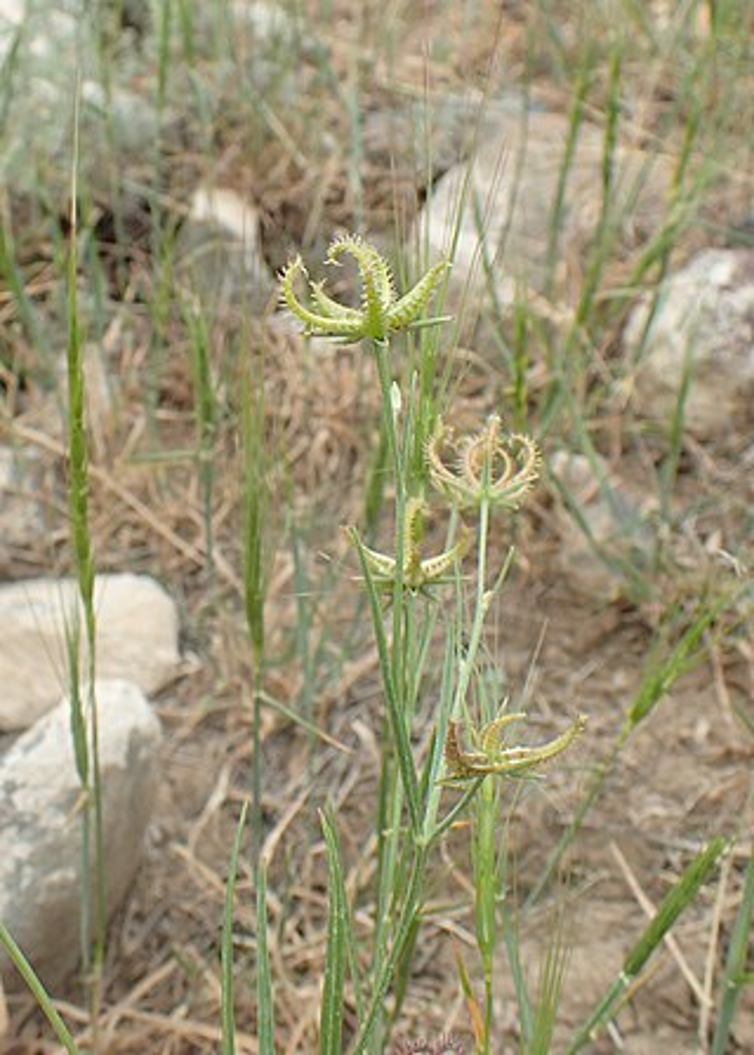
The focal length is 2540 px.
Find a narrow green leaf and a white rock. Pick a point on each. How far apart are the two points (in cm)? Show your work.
Narrow green leaf: pixel (392, 695), depth ≈ 33.4 cm
White rock: pixel (533, 201), depth ≈ 74.5 cm
Gap in the image plane ≈ 12.6 cm
Depth gap = 74.5 − 33.4 = 41.1 cm
Total distance = √(gap in the image plane² + depth gap²) = √(12.6² + 41.1²) = 43.0 cm
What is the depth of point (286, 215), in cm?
74.1
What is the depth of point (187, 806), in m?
0.569
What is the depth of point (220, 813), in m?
0.567
